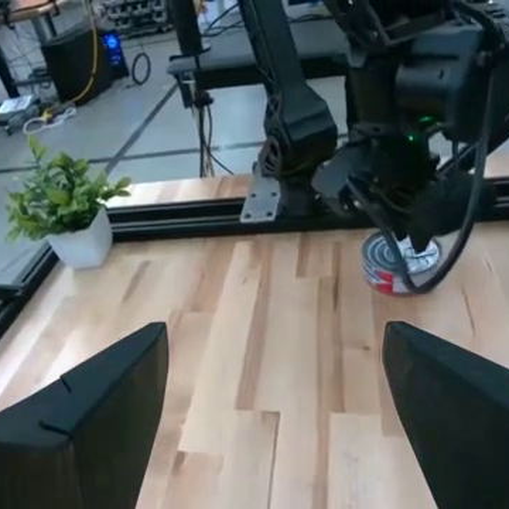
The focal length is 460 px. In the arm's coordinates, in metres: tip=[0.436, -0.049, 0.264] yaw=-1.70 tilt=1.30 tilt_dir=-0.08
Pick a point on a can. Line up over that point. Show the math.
Can: pixel (379, 260)
Where the gripper would land: below the image
Offset right in the image ≈ 0.104 m
Offset up in the image ≈ 0.331 m
Image right, in the arm's axes = (cos(yaw), sin(yaw)) = (cos(-1.70), sin(-1.70)) = (-0.129, -0.992)
Image up, in the arm's axes = (-sin(yaw), cos(yaw)) = (0.992, -0.129)
Move = offset right × image right + offset up × image up = 0.104 × (-0.129, -0.992) + 0.331 × (0.992, -0.129) = (0.315, -0.146) m
New position = tip + move = (0.436, -0.049) + (0.315, -0.146) = (0.751, -0.195) m
Distance to move = √(0.315² + (-0.146)²) = 0.347 m
Lined up already (within 0.02 m)? 0.347 ≥ 0.02, so no
